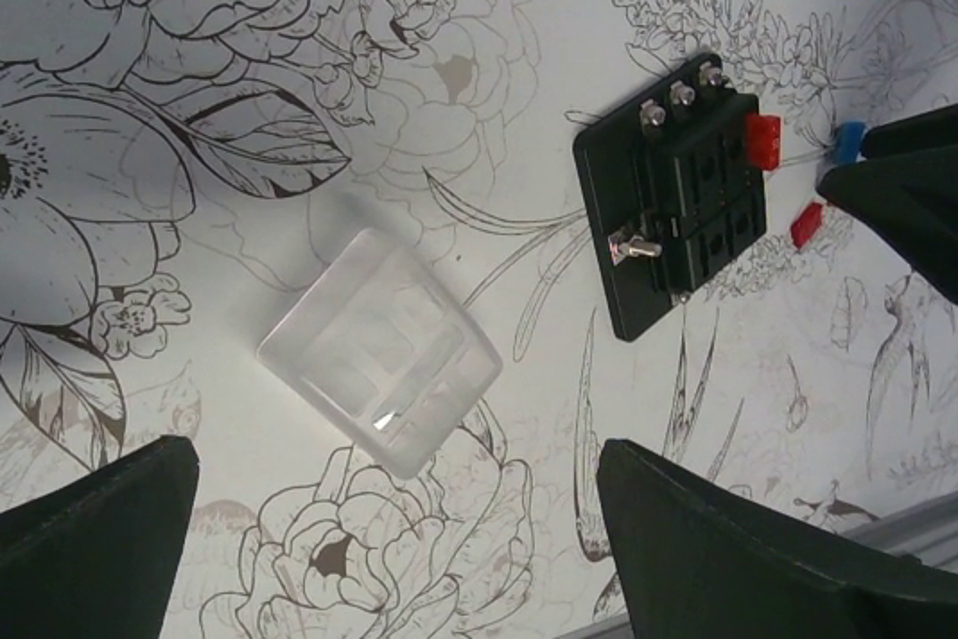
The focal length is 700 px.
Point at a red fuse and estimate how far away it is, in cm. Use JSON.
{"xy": [765, 130], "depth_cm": 23.7}
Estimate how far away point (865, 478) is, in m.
0.46
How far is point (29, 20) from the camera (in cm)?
14.1
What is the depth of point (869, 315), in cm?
38.6
